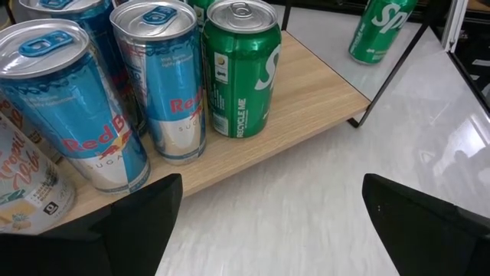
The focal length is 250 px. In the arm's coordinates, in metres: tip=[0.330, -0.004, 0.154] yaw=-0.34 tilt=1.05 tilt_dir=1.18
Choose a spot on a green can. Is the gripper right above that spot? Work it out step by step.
Green can: pixel (241, 69)
Where the gripper would land: (245, 269)
Error right in the image ≈ -0.013 m
Error up in the image ≈ 0.109 m
Image right, in the arm's axes = (cos(yaw), sin(yaw)) = (cos(-0.34), sin(-0.34)) = (0.943, -0.333)
Image up, in the arm's axes = (-sin(yaw), cos(yaw)) = (0.333, 0.943)
Move = error right * image right + error up * image up = -0.013 * (0.943, -0.333) + 0.109 * (0.333, 0.943) = (0.024, 0.107) m
Goal = tip + move = (0.330, -0.004) + (0.024, 0.107) = (0.354, 0.103) m
Length of the move = sqrt(0.024^2 + 0.107^2) = 0.110 m
Lined up (within 0.02 m)? 0.110 >= 0.02, so no
